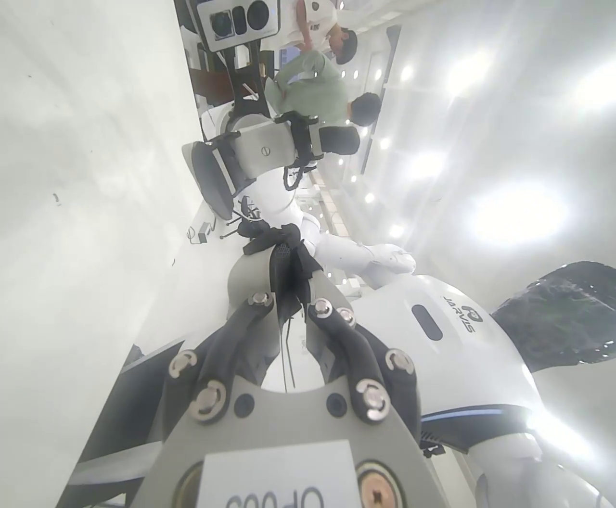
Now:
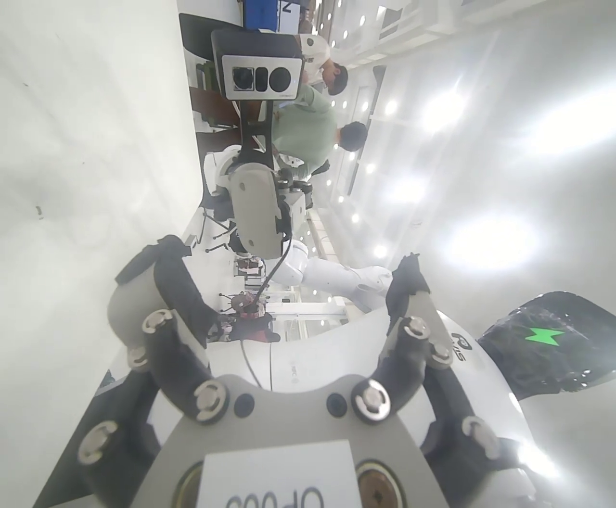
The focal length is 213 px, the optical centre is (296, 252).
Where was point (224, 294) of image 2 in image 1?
hidden
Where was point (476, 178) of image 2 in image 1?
[502, 146]
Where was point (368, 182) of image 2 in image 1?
[383, 158]
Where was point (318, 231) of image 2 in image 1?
[331, 213]
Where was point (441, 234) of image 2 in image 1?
[462, 210]
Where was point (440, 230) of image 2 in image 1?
[461, 205]
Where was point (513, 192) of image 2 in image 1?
[545, 159]
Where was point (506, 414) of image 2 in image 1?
[516, 383]
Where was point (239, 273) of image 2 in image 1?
hidden
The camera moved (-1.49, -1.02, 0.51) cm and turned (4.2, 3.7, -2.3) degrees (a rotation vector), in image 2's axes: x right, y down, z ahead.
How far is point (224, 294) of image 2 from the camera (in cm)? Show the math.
In image 1: hidden, so can't triangulate
Estimated depth ≈ 452.7 cm
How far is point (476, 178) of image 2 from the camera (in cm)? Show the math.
In image 1: (502, 146)
Lens distortion: small
With the camera's turn undone = (502, 146) rotated by (-4.2, -3.7, 2.3) degrees = (475, 177)
Disparity in x = 475 - 476 = -1 px, too small to triangulate
Estimated depth ≈ 344.5 cm
